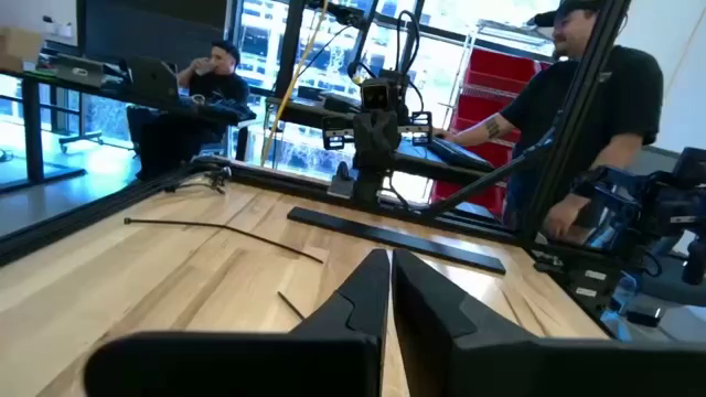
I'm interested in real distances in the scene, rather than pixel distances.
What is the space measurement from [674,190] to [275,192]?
834 millimetres

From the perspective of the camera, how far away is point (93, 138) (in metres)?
3.135

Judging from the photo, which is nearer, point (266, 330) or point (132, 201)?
point (266, 330)

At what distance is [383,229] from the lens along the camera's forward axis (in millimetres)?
705

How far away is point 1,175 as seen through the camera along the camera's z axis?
2281mm

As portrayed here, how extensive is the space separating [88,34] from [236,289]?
3193mm

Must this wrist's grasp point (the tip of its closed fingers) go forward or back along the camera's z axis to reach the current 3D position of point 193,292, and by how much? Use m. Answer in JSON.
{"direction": "forward", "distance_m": 0.283}

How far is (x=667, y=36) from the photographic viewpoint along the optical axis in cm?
221.1

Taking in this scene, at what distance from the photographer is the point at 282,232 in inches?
23.51

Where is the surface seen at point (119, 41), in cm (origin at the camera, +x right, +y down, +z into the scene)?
(-175.7, -119.5, 262.4)

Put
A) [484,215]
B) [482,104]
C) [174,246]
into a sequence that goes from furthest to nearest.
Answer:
[482,104] > [484,215] > [174,246]

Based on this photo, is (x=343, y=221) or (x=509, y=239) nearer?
(x=343, y=221)

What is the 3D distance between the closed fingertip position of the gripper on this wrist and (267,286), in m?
0.361

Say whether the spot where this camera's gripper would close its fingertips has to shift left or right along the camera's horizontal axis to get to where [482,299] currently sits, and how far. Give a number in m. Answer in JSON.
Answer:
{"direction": "right", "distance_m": 0.180}

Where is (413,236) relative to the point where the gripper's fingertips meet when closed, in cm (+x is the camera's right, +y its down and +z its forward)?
(10.6, 5.1, 61.9)

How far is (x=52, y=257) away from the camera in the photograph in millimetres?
396

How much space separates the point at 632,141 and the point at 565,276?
0.411 metres

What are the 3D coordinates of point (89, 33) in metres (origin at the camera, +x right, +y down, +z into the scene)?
(-1.986, -1.257, 2.633)

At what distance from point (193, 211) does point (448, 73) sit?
2363mm

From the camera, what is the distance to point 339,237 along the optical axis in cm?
63.0

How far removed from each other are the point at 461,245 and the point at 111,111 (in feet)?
11.447

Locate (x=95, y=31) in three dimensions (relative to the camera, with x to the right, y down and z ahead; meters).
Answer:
(-1.940, -1.270, 2.626)

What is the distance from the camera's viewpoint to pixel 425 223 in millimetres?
820

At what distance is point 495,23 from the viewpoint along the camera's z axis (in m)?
2.259

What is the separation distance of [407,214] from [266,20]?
2436 mm

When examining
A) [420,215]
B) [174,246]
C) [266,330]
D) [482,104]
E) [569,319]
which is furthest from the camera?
[482,104]
